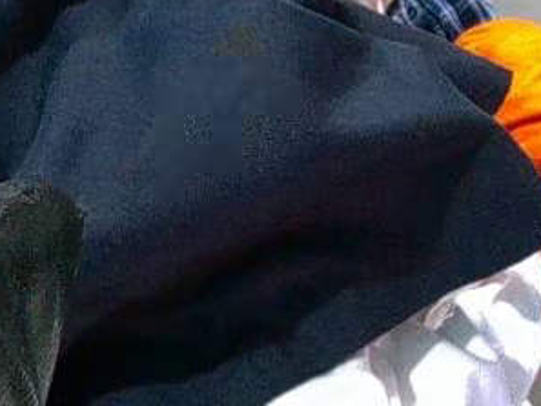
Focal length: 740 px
- How far away does the surface at (197,288) sit from the point where this was shot? In metres, please. Leave out the unit.
= 0.218
- Verify: the surface at (224,139) has smaller depth from the camera than the surface at (19,203). Write 1 for yes and 0 for no.
= 0
- Let me know the depth of the surface at (336,304). In metres, please. Leave out the unit.
= 0.227
- What distance separates the surface at (28,119) from the camera? In metres, please. Leave out the unit.
= 0.231
- Report the depth value at the surface at (277,272). In metres, please. Leave out the unit.
= 0.221
- What's the depth to the surface at (439,157)? In metres, please. Leave out the unit.
= 0.222
